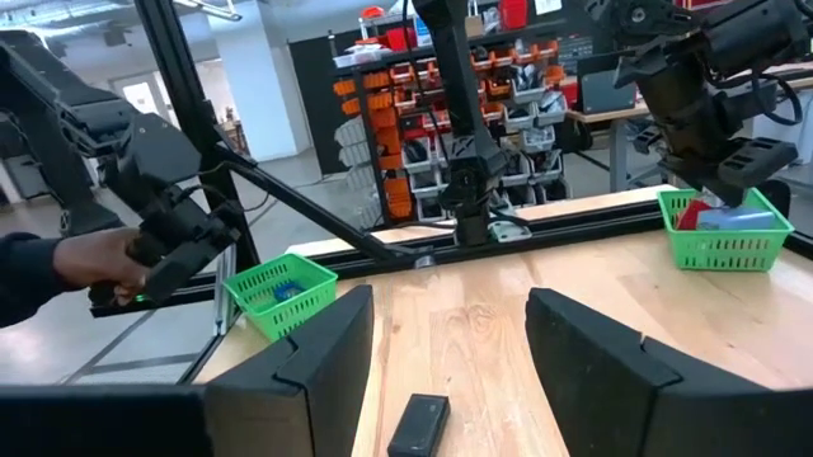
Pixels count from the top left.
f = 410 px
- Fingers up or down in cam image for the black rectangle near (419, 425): down
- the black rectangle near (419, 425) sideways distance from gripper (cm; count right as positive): -0.2
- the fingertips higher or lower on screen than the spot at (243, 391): higher
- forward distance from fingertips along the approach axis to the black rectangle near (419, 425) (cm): 15.9
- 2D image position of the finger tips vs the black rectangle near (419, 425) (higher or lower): higher
